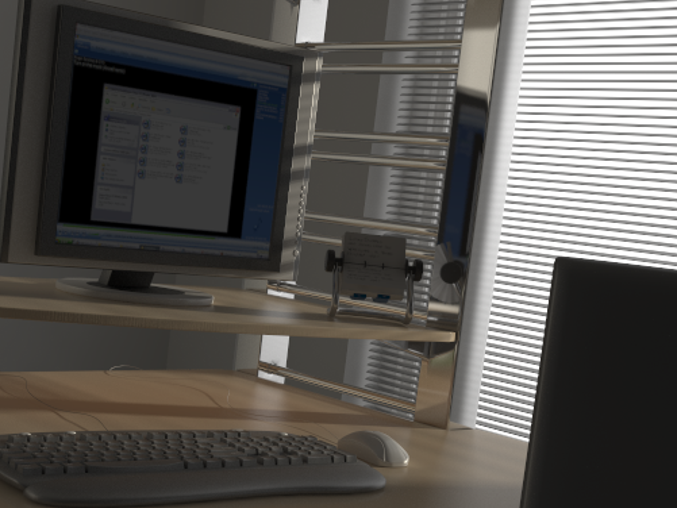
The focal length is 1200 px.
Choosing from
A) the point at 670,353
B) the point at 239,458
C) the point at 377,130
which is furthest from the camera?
the point at 377,130

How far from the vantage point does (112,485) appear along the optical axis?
4.04 feet

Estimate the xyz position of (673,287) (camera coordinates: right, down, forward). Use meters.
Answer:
(0.24, 0.02, 0.87)

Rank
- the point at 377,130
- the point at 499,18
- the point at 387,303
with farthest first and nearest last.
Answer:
the point at 377,130 → the point at 387,303 → the point at 499,18

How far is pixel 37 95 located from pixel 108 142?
0.12 metres

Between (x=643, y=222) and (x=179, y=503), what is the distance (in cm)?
175

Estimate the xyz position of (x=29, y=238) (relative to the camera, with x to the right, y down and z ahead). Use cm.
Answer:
(-43, -2, 166)

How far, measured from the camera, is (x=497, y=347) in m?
2.99

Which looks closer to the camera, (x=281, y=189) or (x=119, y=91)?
(x=119, y=91)

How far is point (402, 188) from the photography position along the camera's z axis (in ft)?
11.0

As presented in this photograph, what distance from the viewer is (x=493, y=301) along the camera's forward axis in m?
3.16

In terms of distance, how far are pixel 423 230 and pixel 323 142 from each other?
4.67 ft

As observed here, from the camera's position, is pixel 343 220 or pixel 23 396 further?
pixel 343 220

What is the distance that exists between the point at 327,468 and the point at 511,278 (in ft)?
5.80

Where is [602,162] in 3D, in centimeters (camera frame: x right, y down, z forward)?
(64, -22, 296)

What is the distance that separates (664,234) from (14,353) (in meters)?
1.86

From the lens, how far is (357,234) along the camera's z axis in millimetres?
1915

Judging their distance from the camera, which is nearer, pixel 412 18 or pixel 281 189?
pixel 281 189

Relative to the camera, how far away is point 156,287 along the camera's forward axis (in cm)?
192

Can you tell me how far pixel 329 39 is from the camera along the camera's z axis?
3.39 m

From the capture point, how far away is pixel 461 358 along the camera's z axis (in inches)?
75.3

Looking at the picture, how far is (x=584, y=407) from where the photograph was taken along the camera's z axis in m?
0.85

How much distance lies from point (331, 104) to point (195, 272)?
1604 millimetres
